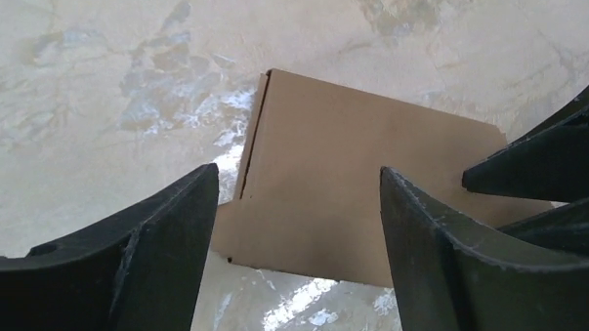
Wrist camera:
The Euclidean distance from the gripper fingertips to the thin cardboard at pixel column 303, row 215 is 1.4 inches.
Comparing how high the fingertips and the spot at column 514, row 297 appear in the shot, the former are higher.
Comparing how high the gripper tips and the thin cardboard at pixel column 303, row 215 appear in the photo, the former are higher.
